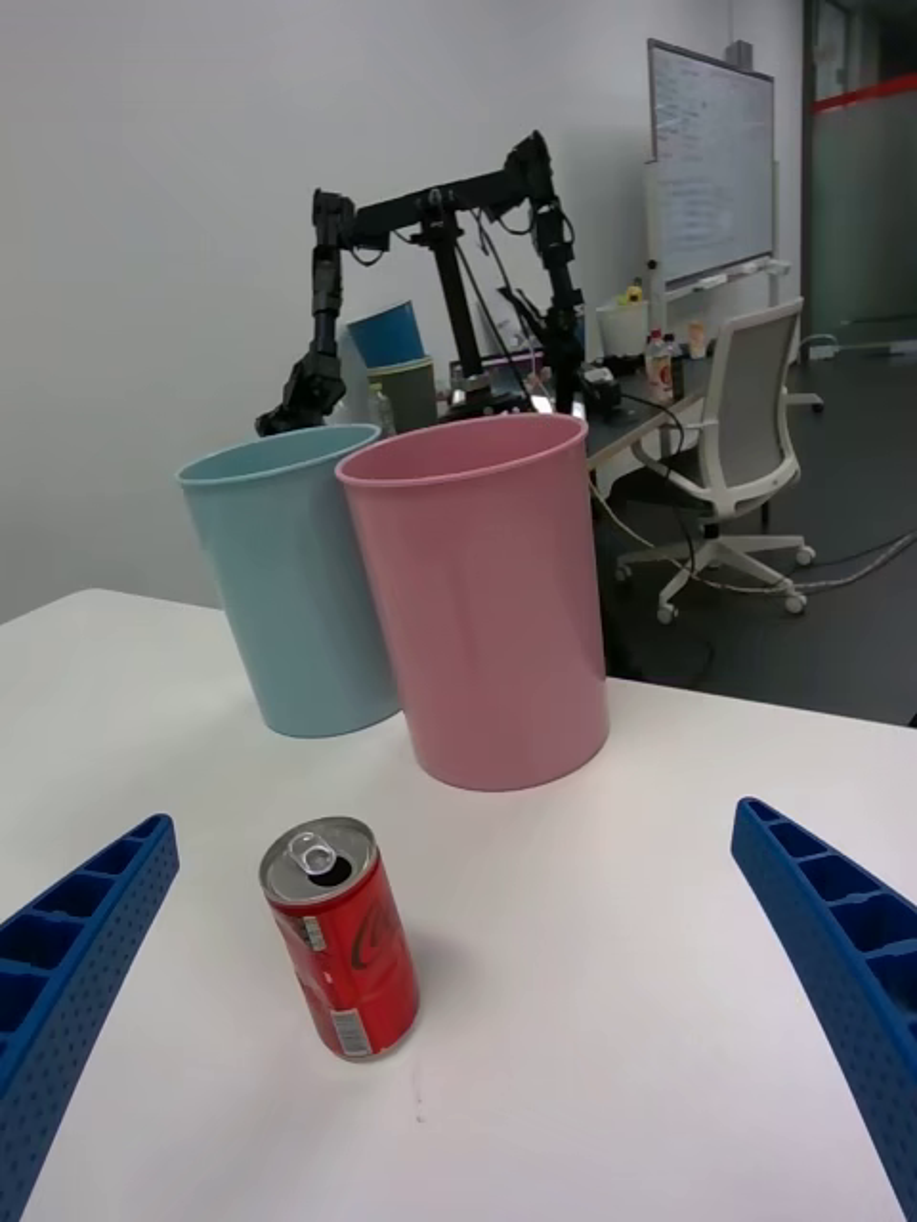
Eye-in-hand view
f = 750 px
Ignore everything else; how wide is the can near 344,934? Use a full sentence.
The real-world width of the can near 344,934 is close to 5.0cm.

